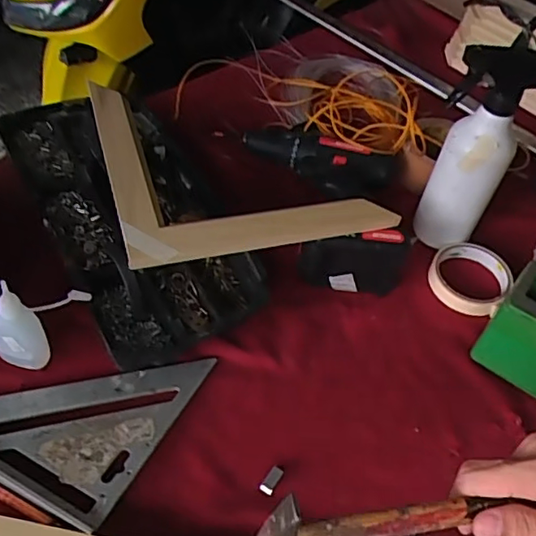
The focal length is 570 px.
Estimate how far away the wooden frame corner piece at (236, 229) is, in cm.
60.4
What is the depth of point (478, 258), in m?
0.617
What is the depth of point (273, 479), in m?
0.465
